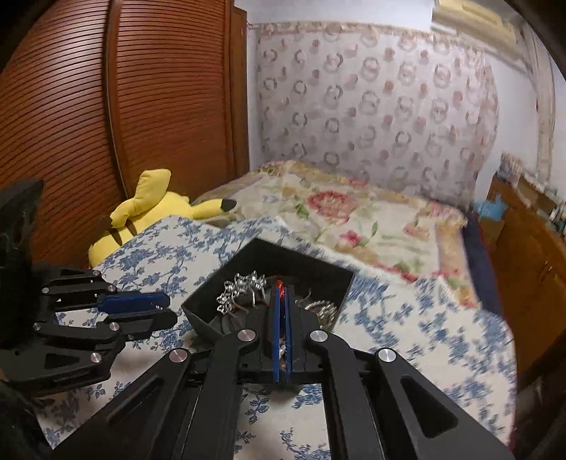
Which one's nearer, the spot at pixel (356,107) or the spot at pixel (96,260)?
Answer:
the spot at pixel (96,260)
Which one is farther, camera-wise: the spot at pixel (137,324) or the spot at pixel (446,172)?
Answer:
the spot at pixel (446,172)
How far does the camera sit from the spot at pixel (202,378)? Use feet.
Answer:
around 0.2 ft
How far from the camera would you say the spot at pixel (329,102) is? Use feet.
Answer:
around 5.4 ft
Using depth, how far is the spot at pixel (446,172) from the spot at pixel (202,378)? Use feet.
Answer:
around 7.0 ft
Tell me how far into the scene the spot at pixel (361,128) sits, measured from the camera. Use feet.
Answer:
around 5.4 ft
